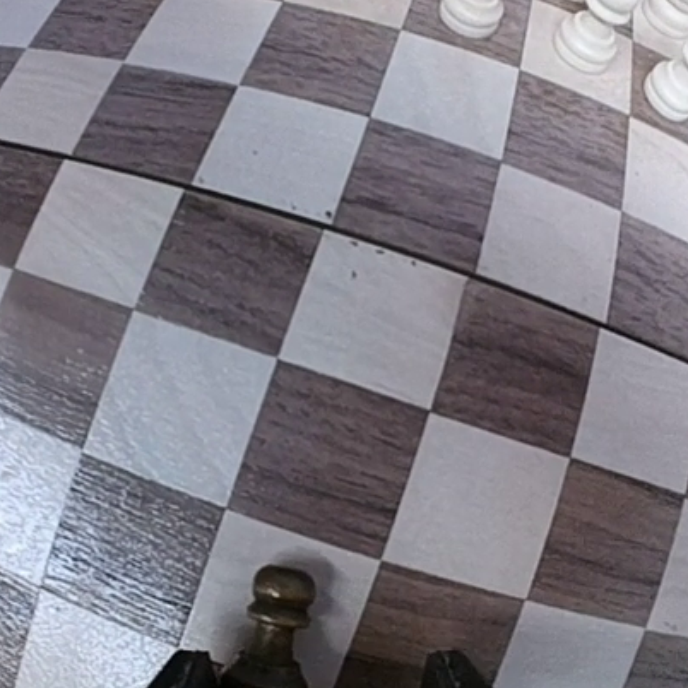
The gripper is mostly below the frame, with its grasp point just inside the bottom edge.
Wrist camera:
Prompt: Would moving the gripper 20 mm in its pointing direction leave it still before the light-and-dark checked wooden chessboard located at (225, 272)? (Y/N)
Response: Y

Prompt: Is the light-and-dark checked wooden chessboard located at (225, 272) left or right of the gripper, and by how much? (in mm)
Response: left 18

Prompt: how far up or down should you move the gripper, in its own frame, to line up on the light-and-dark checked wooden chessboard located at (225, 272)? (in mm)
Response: up 59

